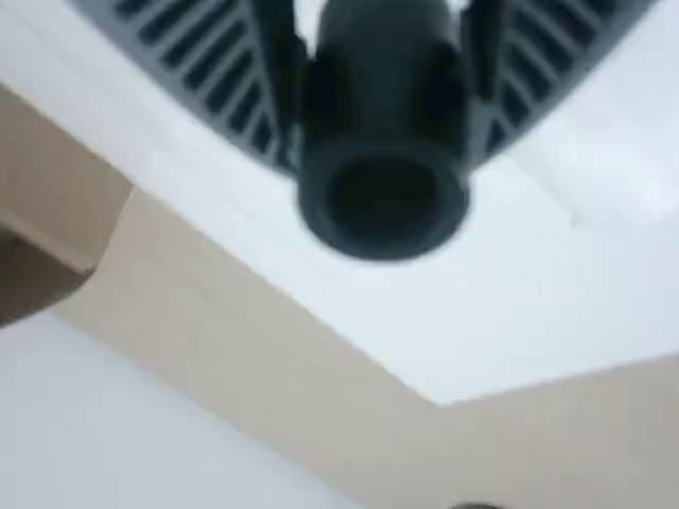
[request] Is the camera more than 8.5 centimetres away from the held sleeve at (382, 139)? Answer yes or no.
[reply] yes
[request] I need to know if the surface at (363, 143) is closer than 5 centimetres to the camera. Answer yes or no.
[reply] no
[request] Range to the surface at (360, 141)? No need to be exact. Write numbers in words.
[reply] eleven centimetres
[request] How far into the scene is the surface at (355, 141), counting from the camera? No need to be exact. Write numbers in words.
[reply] eleven centimetres
